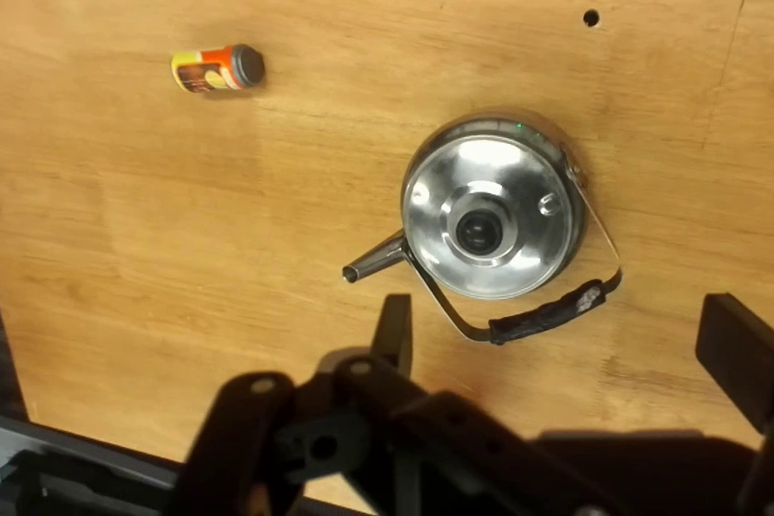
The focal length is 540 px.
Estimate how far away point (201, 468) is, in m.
0.084
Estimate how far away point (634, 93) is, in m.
0.331
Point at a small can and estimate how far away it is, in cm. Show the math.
Location: (228, 69)
Endpoints: (174, 75), (263, 63)
Size in pixels = √((263 - 174)² + (75 - 63)²) = 90 px
Real size ≈ 6.0 cm
Distance from the camera = focal length × real size / size in pixels = 540 × 6.0 / 90 = 36.0 cm
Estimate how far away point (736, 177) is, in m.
0.335
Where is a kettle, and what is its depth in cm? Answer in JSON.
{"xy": [495, 199], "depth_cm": 28.9}
